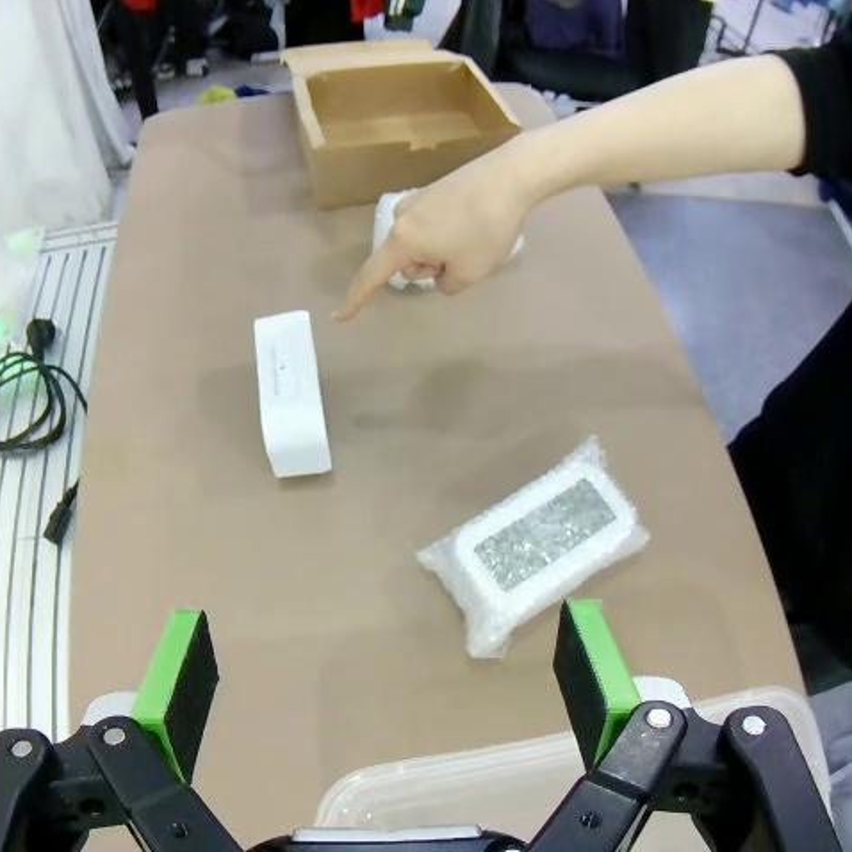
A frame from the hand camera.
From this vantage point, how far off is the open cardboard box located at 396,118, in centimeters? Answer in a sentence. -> Relative to the camera, the open cardboard box located at 396,118 sits at a depth of 82.0 centimeters.
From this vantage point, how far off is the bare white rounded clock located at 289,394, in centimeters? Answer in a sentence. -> Relative to the camera, the bare white rounded clock located at 289,394 sits at a depth of 50.0 centimeters.
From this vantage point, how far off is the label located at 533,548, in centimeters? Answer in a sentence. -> Relative to the camera, the label located at 533,548 sits at a depth of 45.1 centimeters.
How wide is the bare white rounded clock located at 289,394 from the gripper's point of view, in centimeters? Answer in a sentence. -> Width-wise, the bare white rounded clock located at 289,394 comes in at 4.9 centimeters.
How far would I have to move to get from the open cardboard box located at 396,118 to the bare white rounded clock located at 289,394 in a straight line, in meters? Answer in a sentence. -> distance from the open cardboard box located at 396,118 to the bare white rounded clock located at 289,394 is roughly 0.524 meters
